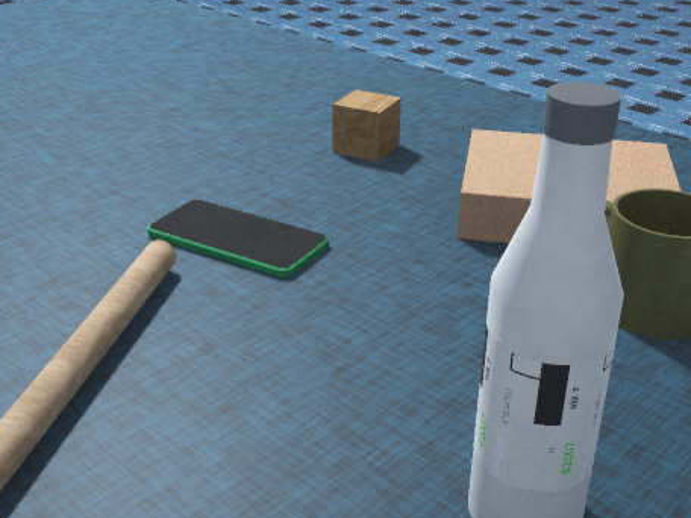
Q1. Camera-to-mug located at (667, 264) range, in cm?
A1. 61.0 cm.

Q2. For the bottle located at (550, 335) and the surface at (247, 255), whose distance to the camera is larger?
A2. The surface at (247, 255).

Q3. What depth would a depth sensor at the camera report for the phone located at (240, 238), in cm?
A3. 74.1 cm.

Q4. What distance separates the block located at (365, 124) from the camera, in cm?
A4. 89.2 cm.

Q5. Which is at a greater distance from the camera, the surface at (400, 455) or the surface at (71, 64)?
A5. The surface at (71, 64).

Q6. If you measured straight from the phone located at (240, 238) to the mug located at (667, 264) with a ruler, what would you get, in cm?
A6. 32.6 cm.

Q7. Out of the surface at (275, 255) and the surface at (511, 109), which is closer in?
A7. The surface at (275, 255).

